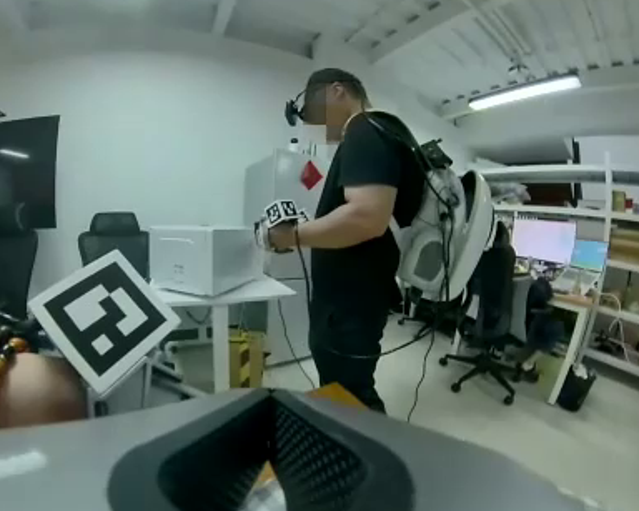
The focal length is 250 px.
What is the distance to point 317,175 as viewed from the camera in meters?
1.648

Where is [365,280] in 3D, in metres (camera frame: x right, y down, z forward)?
(0.127, 0.068, 0.690)

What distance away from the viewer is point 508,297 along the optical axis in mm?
1370

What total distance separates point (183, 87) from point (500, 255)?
2604mm

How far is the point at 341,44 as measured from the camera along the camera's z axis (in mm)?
2147

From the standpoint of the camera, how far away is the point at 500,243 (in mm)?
1365

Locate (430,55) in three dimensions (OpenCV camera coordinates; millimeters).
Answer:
(1225, -2074, 2198)

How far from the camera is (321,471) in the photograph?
0.271 ft

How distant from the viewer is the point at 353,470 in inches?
3.03

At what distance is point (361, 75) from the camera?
229.8 cm

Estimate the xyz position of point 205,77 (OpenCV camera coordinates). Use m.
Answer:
(-0.922, -1.557, 1.756)

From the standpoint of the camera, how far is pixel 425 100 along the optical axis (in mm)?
2958

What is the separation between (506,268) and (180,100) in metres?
2.638

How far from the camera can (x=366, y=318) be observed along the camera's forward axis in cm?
70.8
